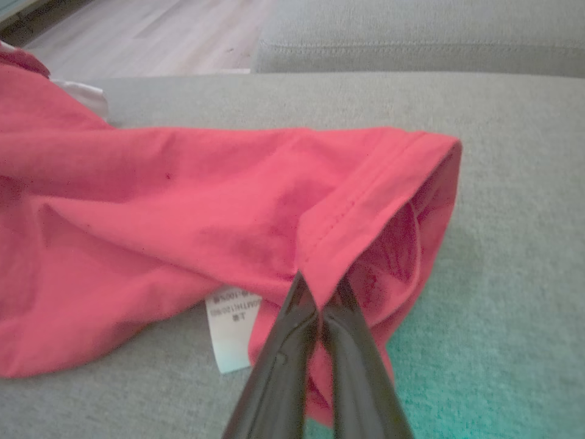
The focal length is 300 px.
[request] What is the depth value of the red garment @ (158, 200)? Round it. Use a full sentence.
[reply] The red garment @ (158, 200) sits 14 cm from the camera.
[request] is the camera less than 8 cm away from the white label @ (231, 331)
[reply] no
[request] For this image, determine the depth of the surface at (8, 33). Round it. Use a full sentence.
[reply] The estimated depth of the surface at (8, 33) from the camera is 181 cm.
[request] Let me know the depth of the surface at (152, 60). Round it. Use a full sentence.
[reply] The depth of the surface at (152, 60) is 129 cm.
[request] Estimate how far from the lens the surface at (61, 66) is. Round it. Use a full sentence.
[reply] Looking through the camera, the surface at (61, 66) is about 143 cm away.
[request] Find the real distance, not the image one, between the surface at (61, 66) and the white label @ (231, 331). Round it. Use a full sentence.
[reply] Between the surface at (61, 66) and the white label @ (231, 331), the distance is 181 cm.
